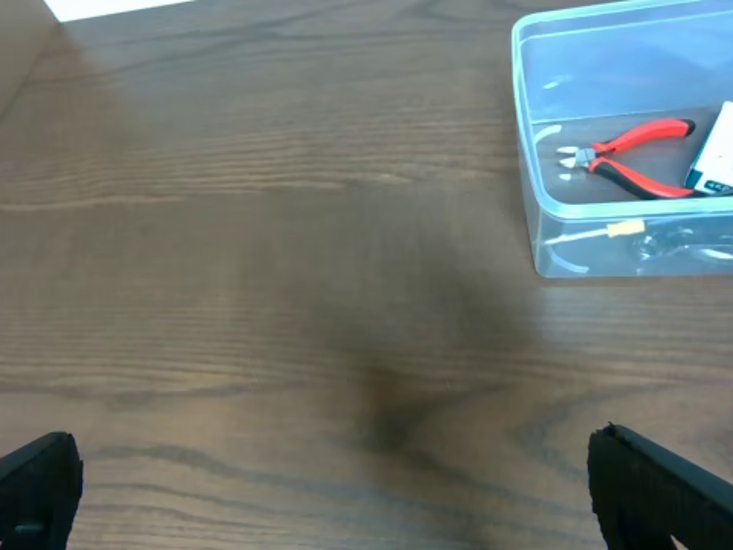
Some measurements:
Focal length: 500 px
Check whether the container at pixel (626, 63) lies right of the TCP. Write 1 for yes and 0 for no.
1
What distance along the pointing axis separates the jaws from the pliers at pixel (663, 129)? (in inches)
Roughly 13.3 inches ahead of the tips.
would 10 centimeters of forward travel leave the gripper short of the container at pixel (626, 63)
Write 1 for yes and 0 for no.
1
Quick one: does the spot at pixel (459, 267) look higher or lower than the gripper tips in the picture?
The spot at pixel (459, 267) is higher in the picture.
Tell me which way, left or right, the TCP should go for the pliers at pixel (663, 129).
The answer is right.
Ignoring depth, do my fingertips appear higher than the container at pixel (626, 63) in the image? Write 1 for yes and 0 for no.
0.
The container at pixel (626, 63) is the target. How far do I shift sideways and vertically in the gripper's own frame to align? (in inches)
You'd move 8.6 inches to the right and 2.0 inches up.
